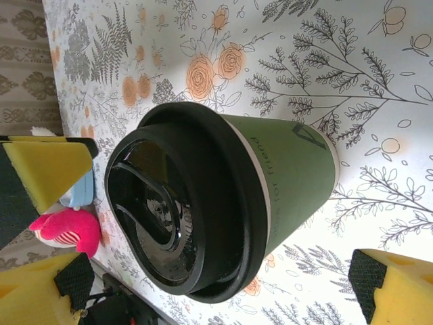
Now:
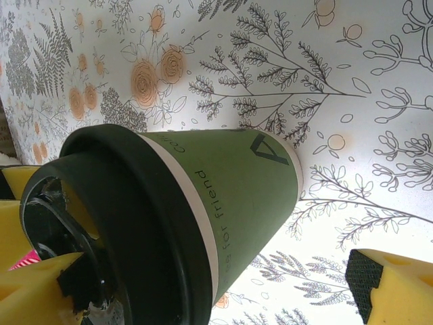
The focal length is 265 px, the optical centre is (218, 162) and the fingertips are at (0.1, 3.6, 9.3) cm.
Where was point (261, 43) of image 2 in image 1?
[324, 47]
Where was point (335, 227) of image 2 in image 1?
[380, 227]
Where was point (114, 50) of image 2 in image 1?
[173, 44]
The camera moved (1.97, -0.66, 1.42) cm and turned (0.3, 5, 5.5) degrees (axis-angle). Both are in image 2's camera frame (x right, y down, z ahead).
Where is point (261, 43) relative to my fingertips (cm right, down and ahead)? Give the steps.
In image 1: (324, 47)
Lens distortion: small
Without the rotation = (324, 47) rotated by (-0.3, -5, -5.5) degrees = (287, 44)
Shift in x = 287 - 261 = 26 px
Pixels from centre = 287 - 218 = 69 px
Depth = (focal length * move right - pixels from centre * move ahead) / shift = (265 * 1.97 - 69 * 1.42) / 26 = (522.05 - 97.98) / 26 = 424.07 / 26 = 16.3 cm
Right of the camera = (x - centre x) * depth / focal length = (261 - 218) * 16.3 / 265 = 2.6 cm
Down from the camera = (y - centre y) * depth / focal length = (43 - 162) * 16.3 / 265 = -7.3 cm
From the fingertips = (right, down, depth) - fingertips = (2.6, -7.3, 16.3) - (0.1, 3.6, 9.3) = (2.5, -10.9, 7.0) cm
Would the fingertips close on that exact spot? no
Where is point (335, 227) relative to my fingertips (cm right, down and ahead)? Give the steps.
In image 1: (380, 227)
Lens distortion: small
Without the rotation = (380, 227) rotated by (-0.3, -5, -5.5) degrees = (355, 211)
Shift in x = 355 - 335 = 20 px
Pixels from centre = 355 - 218 = 137 px
Depth = (focal length * move right - pixels from centre * move ahead) / shift = (265 * 1.97 - 137 * 1.42) / 20 = (522.05 - 194.54) / 20 = 327.51 / 20 = 16.4 cm
Right of the camera = (x - centre x) * depth / focal length = (335 - 218) * 16.4 / 265 = 7.2 cm
Down from the camera = (y - centre y) * depth / focal length = (227 - 162) * 16.4 / 265 = 4.0 cm
From the fingertips = (right, down, depth) - fingertips = (7.2, 4.0, 16.4) - (0.1, 3.6, 9.3) = (7.1, 0.4, 7.1) cm
Would the fingertips close on that exact spot? no
